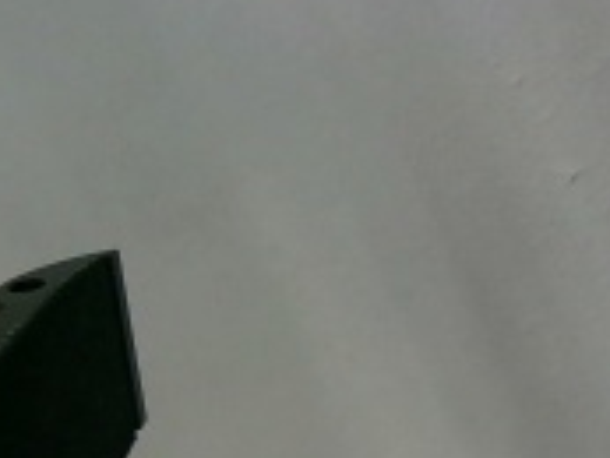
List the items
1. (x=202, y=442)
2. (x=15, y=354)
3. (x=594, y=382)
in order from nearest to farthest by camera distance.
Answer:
(x=15, y=354) → (x=594, y=382) → (x=202, y=442)

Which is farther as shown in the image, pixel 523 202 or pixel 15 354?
pixel 523 202

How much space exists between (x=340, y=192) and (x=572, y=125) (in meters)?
0.064

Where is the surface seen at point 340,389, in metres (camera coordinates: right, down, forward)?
(0.010, 0.044, 0.208)

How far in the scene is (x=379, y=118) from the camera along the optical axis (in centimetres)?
20.4

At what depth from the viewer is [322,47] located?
0.206 m

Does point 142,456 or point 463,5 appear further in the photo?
point 142,456

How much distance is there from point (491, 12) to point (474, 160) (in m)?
0.038

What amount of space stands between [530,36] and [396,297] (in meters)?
0.077

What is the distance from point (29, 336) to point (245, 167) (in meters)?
0.133

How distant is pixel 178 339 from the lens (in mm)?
216

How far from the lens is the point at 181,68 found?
0.702ft

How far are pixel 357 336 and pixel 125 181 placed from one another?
76mm

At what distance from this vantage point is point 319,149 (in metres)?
0.207

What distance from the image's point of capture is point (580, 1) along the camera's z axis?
0.193m

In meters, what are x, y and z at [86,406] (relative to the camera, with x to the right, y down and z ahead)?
(-0.025, 0.020, 0.091)

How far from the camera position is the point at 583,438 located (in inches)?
7.69

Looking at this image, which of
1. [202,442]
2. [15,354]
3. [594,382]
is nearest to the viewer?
[15,354]

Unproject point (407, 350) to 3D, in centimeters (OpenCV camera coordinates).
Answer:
(2.8, 3.3, 20.4)

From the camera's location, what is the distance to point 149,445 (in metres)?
0.219

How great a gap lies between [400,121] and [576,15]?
0.174ft

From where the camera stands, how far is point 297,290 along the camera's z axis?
0.687 feet

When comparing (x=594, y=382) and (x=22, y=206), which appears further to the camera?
(x=22, y=206)
